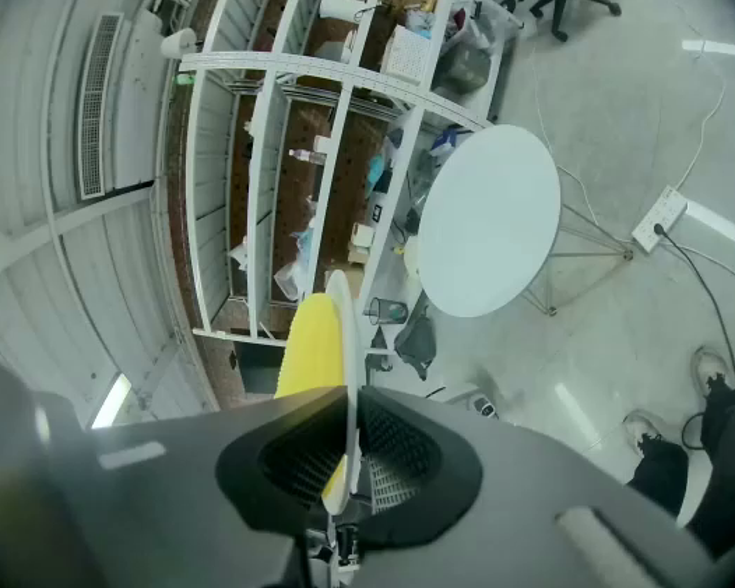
What's the z-distance of point (x=521, y=299) from the camera in cm?
93.4 cm

Give the pixel coordinates of the table.
(x=493, y=217)

